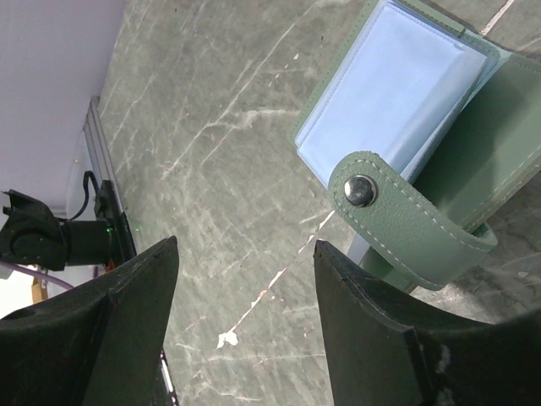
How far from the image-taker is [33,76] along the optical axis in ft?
1.91

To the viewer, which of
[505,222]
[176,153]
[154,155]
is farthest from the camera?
[154,155]

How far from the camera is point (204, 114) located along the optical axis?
1.134 feet

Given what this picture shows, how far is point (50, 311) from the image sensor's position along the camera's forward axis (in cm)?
7.4

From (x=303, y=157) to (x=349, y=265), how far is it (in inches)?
4.90

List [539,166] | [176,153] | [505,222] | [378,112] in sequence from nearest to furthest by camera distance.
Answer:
1. [539,166]
2. [505,222]
3. [378,112]
4. [176,153]

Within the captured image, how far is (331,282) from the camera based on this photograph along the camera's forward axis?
11.1 cm

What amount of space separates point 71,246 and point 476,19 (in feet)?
1.59

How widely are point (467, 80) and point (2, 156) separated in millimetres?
773

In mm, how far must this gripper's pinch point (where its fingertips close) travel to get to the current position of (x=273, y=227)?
115

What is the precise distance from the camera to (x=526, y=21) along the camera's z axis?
0.490 ft

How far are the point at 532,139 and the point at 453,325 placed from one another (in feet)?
0.24

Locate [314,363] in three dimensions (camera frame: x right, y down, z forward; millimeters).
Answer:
(27, 100, 229)

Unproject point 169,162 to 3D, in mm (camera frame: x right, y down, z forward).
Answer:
(-112, -44, 400)

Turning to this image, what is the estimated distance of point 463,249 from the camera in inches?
4.14

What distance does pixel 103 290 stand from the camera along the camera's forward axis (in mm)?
88

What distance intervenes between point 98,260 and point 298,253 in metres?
0.36

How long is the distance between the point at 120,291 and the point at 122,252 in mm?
426

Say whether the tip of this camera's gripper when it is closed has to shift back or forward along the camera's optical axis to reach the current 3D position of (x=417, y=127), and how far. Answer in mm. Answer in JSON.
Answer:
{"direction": "forward", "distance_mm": 23}

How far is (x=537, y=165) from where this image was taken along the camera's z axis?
0.350 ft

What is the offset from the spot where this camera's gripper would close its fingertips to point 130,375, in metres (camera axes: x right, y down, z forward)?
(-0.026, 0.027, -0.055)

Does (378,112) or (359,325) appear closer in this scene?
(359,325)

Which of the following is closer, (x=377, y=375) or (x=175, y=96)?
(x=377, y=375)

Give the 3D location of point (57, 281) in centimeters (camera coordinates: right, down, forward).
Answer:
(-29.9, 10.9, 50.0)

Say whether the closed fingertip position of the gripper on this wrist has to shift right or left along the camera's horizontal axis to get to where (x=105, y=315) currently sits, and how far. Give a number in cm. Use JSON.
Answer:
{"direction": "left", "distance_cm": 2.5}

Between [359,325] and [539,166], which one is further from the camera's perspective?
[539,166]

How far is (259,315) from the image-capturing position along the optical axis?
0.27 metres
